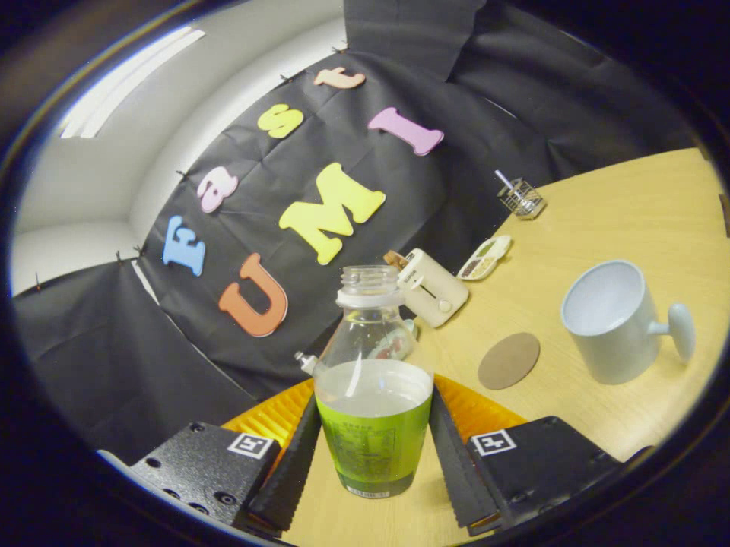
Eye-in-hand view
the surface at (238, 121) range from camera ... 89.7 cm
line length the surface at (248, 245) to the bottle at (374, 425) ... 99.0 cm
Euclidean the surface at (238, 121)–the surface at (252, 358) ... 134.5 cm
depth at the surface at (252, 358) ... 91.2 cm
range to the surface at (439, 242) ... 77.7 cm
